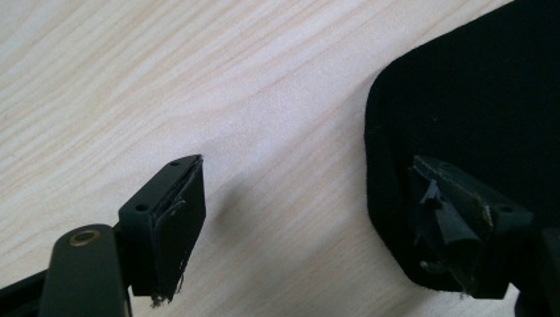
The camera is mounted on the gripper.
Operator: Answer this for the image: the surface at (209, 148) closer to the camera than the surface at (25, 46)? Return a boolean.
Robot: True
Operator: Answer this for the image: the surface at (527, 153) closer to the camera than the surface at (152, 255)? Return a boolean.
Robot: False
Operator: Range to the surface at (295, 186) (cm)?
Robot: 11.1 cm, roughly.
